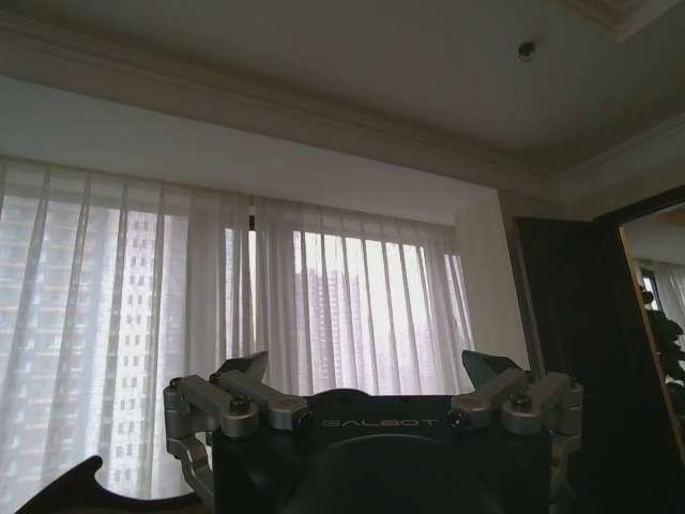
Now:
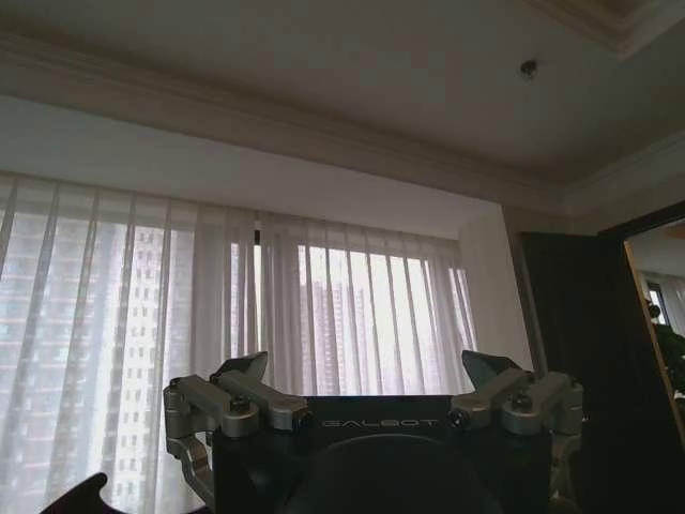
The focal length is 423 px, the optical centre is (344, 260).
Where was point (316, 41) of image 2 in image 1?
[310, 21]
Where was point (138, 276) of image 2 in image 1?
[132, 264]
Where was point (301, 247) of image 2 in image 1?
[296, 233]
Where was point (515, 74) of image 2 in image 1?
[512, 57]
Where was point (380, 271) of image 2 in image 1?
[375, 258]
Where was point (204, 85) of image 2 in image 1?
[197, 67]
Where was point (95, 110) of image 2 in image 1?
[85, 93]
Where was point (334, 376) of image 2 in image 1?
[329, 363]
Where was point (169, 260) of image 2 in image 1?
[163, 247]
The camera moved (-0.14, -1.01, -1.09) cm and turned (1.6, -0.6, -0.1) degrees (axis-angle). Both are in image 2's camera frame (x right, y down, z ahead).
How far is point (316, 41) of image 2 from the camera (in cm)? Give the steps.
Same point in image 1: (310, 21)
Lens distortion: small
Without the rotation = (310, 21) rotated by (-1.6, 0.6, 0.1) degrees = (315, 36)
Parallax in y = 36 − 41 = -5 px, too small to triangulate
Depth ≈ 166.7 cm
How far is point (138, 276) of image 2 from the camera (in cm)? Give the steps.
Same point in image 1: (132, 264)
Lens distortion: small
Without the rotation = (132, 264) rotated by (-1.6, 0.6, 0.1) degrees = (137, 275)
Parallax in x = 137 − 138 = -1 px, too small to triangulate
Depth ≈ 233.6 cm
